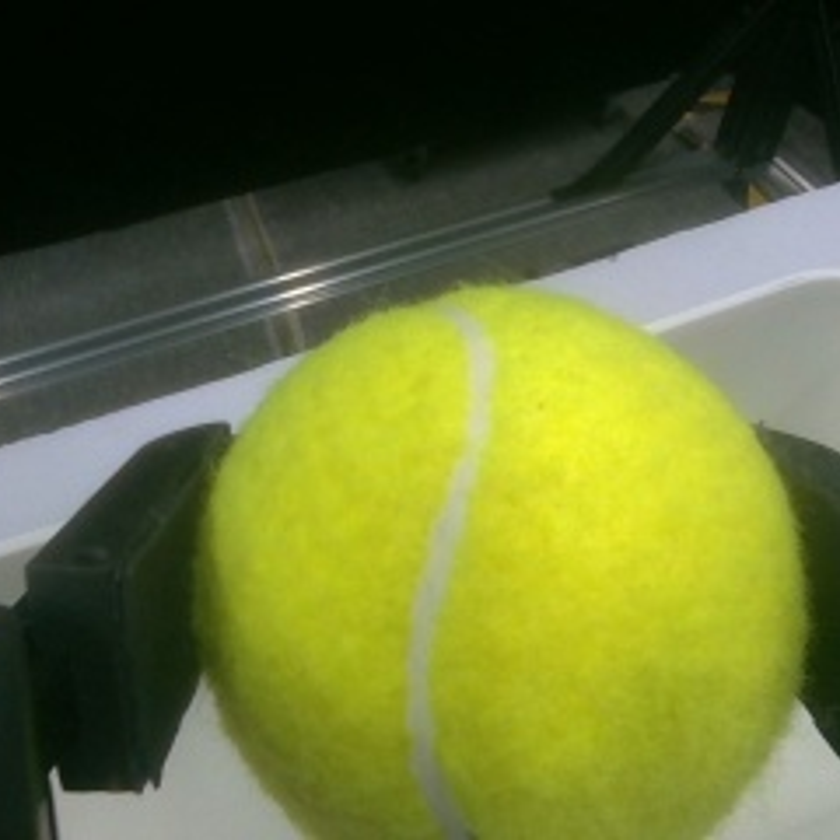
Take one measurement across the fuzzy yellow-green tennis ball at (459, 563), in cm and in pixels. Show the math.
Actual size ≈ 6.0 cm
Opposite edges: (201, 563), (799, 563)
Size in pixels = 799 - 201 = 598 px
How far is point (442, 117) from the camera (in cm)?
121.0
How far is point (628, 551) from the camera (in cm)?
6.6
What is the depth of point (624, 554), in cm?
6.5
